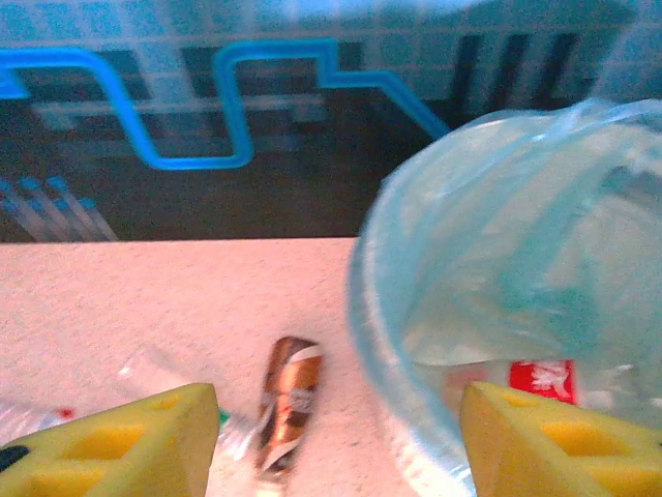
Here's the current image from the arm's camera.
Query: camera to pixel [282, 187] distance pls
Use m.
Result: About 0.524m
Query: Depth to the blue liner at [497, 259], please. Use m.
Result: About 0.391m
Query: At what distance from the camera does the red-labelled bottle at [540, 379] appear? Use m.
Result: About 0.301m
Query: At what distance from the camera does pixel [382, 316] appear? Use m.
Result: About 0.204m
Query: Tell which is farther away: pixel [342, 243] or pixel [344, 408].
Result: Pixel [342, 243]
Query: Can you measure pixel [282, 187] to the blue liner at [497, 259]? Use m.
Result: About 0.275m
